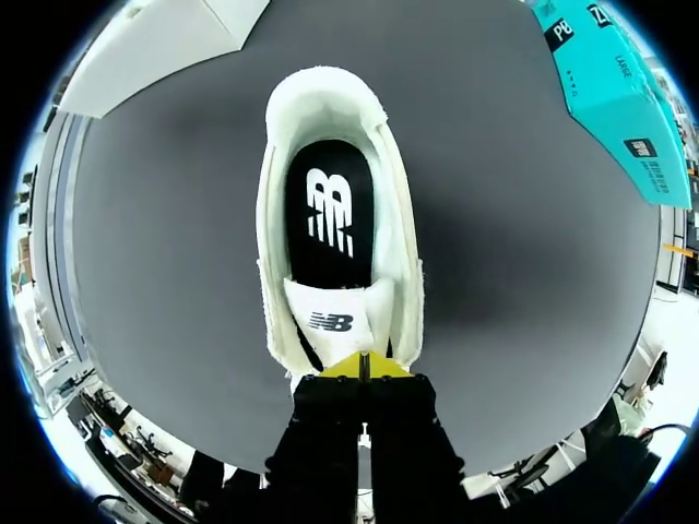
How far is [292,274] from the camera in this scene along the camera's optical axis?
15.6cm

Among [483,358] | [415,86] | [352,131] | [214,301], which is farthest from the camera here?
[483,358]

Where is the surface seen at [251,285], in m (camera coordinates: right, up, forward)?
(-0.106, -0.016, 0.195)

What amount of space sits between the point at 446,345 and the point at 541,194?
0.19m

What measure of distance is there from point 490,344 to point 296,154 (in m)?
0.26

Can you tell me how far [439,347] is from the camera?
0.22m

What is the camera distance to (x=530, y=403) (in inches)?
10.05

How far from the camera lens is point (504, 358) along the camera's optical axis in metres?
0.23

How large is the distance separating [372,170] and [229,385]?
28.5cm

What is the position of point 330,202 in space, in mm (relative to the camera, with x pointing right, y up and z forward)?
(-23, 43, 143)

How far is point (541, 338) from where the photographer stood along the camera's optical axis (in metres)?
0.22

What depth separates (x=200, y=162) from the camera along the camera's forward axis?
165 millimetres

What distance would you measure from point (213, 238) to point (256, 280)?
60 millimetres

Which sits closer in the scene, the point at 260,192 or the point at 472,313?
the point at 260,192

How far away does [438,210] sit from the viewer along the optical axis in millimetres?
186

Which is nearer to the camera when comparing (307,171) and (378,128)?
(378,128)

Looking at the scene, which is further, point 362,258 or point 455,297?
point 455,297

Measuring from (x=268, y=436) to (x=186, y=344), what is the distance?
17.4 cm

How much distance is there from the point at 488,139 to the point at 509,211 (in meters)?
0.07

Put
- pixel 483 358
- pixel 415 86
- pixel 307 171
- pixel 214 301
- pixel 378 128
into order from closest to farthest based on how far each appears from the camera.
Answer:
pixel 378 128, pixel 307 171, pixel 415 86, pixel 214 301, pixel 483 358

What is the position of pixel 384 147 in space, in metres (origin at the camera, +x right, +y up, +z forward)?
(0.009, 0.056, 0.096)

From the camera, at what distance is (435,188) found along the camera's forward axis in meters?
0.18

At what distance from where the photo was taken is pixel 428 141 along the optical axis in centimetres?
17.2
